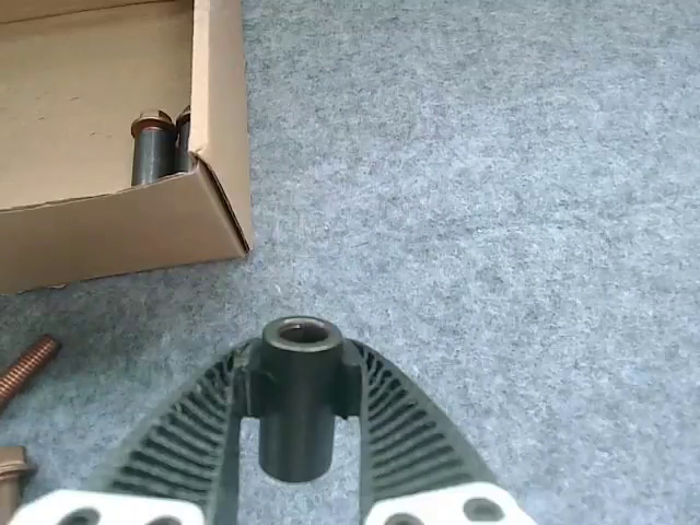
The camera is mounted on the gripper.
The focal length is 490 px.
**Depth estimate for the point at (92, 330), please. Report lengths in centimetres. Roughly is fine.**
~20 centimetres.

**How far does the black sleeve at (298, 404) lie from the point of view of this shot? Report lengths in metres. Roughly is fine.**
~0.11 metres.

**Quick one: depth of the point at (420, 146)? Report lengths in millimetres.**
~233 millimetres.

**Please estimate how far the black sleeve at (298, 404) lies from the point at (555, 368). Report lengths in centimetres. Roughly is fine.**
~11 centimetres.

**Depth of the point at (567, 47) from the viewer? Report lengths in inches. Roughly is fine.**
~10 inches.

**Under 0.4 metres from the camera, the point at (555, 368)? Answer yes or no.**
Yes.

